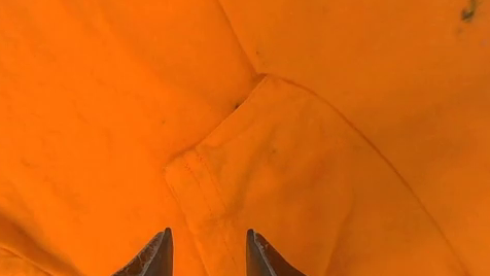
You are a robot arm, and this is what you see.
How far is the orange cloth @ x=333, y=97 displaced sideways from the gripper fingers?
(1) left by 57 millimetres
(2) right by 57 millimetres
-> 2
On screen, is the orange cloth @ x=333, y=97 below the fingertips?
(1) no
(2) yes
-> 1
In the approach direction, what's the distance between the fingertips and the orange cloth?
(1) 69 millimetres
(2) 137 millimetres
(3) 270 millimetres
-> 1
